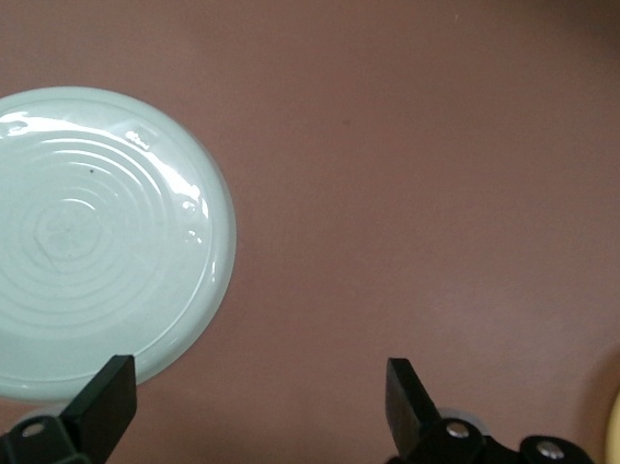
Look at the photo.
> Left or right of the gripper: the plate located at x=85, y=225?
left
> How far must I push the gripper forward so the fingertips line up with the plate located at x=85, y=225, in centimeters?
7.0
